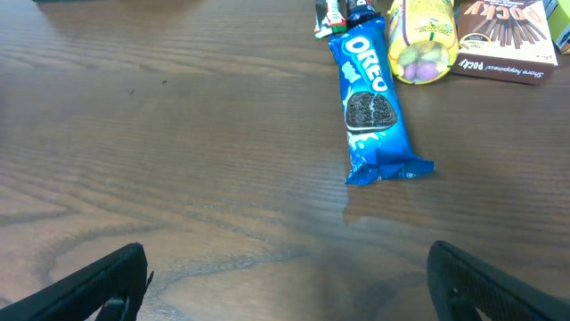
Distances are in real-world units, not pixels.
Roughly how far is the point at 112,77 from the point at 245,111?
187 mm

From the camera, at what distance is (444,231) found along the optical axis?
0.19 metres

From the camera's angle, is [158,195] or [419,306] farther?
[158,195]

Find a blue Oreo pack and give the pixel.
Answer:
(372,102)

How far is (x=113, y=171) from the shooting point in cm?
26.2

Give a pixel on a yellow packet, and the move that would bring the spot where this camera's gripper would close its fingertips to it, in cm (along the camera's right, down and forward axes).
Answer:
[423,40], offset (11.5, -13.1, 13.9)

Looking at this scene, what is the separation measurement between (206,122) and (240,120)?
3.5cm

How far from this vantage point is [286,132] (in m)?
0.26

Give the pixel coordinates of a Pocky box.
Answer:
(499, 36)

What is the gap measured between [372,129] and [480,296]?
0.480ft

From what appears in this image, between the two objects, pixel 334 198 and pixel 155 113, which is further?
pixel 155 113

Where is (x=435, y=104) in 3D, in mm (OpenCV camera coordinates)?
(137, -49, 257)

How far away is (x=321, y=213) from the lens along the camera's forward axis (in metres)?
0.21

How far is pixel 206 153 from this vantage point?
259 mm

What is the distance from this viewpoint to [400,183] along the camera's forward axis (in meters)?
0.22

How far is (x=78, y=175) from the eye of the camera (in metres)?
0.27

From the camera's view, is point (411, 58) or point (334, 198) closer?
point (334, 198)

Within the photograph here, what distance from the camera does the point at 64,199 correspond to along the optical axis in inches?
9.92

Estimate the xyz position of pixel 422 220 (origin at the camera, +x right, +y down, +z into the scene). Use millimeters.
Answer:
(98, 43, 200)

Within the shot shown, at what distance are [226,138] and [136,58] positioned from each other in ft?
0.64
